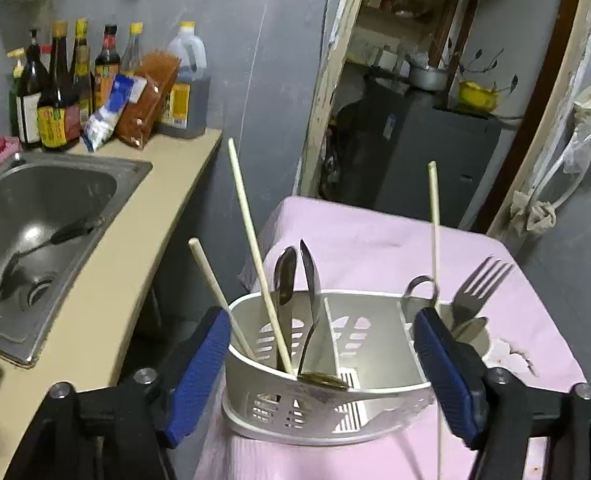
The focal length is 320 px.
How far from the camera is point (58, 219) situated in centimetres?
52.4

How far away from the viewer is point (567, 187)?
28.24 inches

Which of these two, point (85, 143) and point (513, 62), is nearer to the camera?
point (85, 143)

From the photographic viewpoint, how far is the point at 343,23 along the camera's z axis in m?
0.589

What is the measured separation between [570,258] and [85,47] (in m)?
1.418

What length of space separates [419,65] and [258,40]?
0.970 metres

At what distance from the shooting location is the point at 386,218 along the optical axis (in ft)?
1.773

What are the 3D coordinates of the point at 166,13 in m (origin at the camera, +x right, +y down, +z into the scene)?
(-0.301, -0.495, 0.541)

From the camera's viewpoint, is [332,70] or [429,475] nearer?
[429,475]

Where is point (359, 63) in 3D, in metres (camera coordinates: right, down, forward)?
(0.370, -1.063, 1.695)

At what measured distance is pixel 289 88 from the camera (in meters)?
0.673

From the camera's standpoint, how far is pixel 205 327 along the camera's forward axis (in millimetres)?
104

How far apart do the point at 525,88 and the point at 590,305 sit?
0.919m

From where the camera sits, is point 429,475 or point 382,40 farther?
point 382,40

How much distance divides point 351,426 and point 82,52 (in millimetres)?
785

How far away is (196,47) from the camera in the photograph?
0.543 meters

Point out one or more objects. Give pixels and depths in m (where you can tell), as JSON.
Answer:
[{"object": "fork", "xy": [477, 288]}, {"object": "looped metal handle", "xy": [419, 288]}, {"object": "beige counter", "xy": [120, 277], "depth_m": 0.323}, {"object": "dark ladle", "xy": [44, 243]}, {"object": "pink tablecloth", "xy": [380, 246], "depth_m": 0.460}, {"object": "white divided utensil caddy", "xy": [323, 392], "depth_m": 0.160}]

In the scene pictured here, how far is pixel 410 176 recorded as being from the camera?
1204 millimetres
